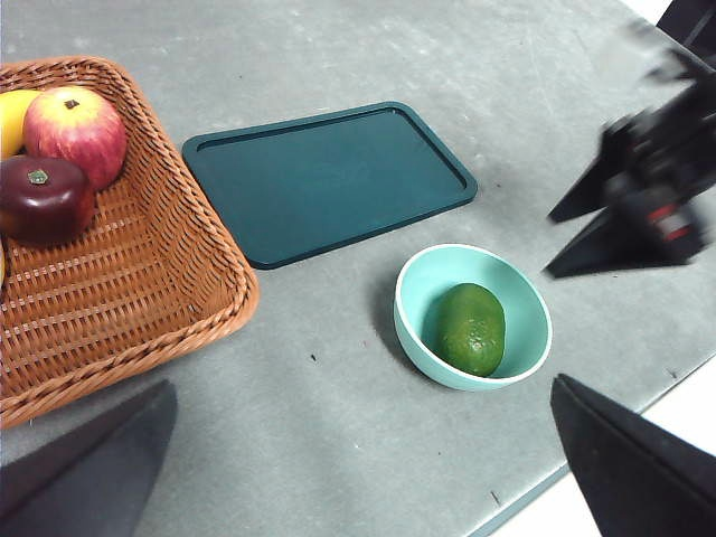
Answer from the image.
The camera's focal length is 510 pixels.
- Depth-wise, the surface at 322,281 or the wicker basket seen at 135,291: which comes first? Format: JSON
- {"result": "wicker basket seen at 135,291"}
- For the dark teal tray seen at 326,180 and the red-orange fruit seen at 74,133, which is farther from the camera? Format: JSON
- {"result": "dark teal tray"}
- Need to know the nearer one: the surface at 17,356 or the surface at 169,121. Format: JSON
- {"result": "surface at 17,356"}
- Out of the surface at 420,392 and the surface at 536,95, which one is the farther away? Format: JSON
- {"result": "surface at 536,95"}
